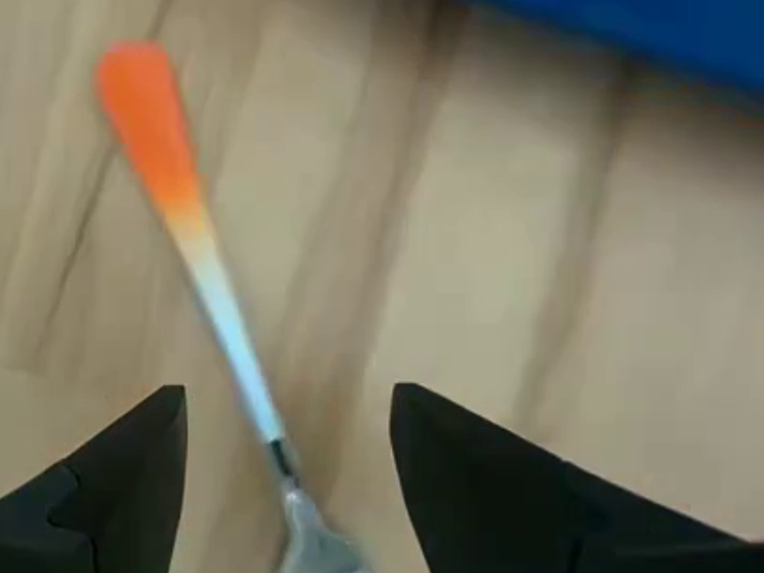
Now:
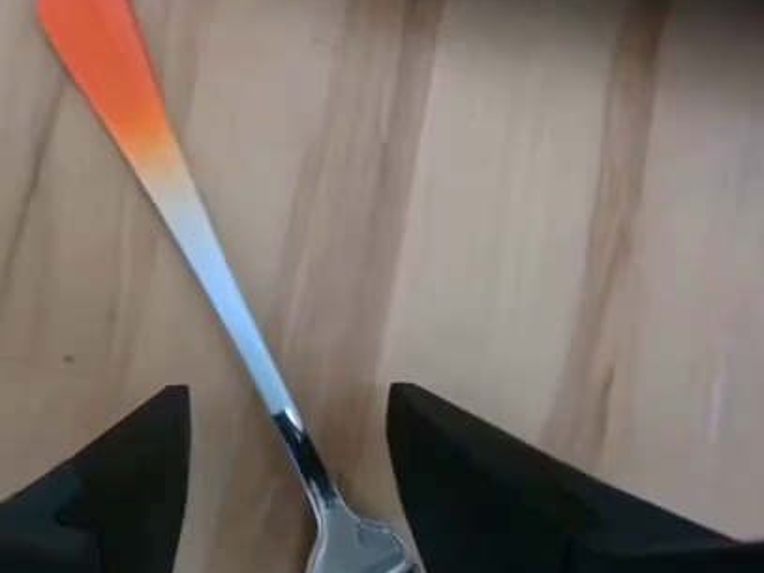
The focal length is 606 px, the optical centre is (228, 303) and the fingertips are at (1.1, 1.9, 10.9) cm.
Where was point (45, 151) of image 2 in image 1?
[95, 203]
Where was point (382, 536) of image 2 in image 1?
[343, 544]
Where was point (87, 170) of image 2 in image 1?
[128, 219]
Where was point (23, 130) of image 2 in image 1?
[77, 185]
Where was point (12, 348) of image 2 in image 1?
[57, 368]
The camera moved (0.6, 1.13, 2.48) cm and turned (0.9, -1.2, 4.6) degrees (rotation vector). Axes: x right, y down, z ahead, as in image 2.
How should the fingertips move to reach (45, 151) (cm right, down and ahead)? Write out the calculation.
In image 1: (95, 203)
Lens distortion: small
Corrected for the turn = (95, 203) rotated by (-0.9, 1.2, -4.6) degrees = (101, 224)
Parallax in y = 224 - 151 = 73 px
Pixels from centre = 224 - 303 = -79 px
Depth = (focal length * move down - pixels from centre * move ahead) / parallax = (606 * 1.13 - (-79) * 2.48) / 73 = (684.78 - (-195.92)) / 73 = 880.7 / 73 = 12.1 cm
Right of the camera = (x - centre x) * depth / focal length = (45 - 228) * 12.1 / 606 = -3.7 cm
Down from the camera = (y - centre y) * depth / focal length = (151 - 303) * 12.1 / 606 = -3.0 cm
Offset = (right, down, depth) - fingertips = (-3.7, -3.0, 12.1) - (1.1, 1.9, 10.9) = (-4.8, -4.9, 1.2) cm
Would the fingertips close on that exact spot? no
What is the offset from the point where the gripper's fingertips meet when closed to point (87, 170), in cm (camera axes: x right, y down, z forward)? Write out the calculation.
In image 1: (128, 219)
Lens distortion: small
Corrected for the turn = (128, 219) rotated by (-0.9, 1.2, -4.6) degrees = (135, 237)
Parallax in y = 237 - 170 = 67 px
Pixels from centre = 237 - 303 = -66 px
Depth = (focal length * move down - pixels from centre * move ahead) / parallax = (606 * 1.13 - (-66) * 2.48) / 67 = (684.78 - (-163.68)) / 67 = 848.46 / 67 = 12.7 cm
Right of the camera = (x - centre x) * depth / focal length = (87 - 228) * 12.7 / 606 = -3.0 cm
Down from the camera = (y - centre y) * depth / focal length = (170 - 303) * 12.7 / 606 = -2.8 cm
Offset = (right, down, depth) - fingertips = (-3.0, -2.8, 12.7) - (1.1, 1.9, 10.9) = (-4.1, -4.7, 1.8) cm
Would the fingertips close on that exact spot? no
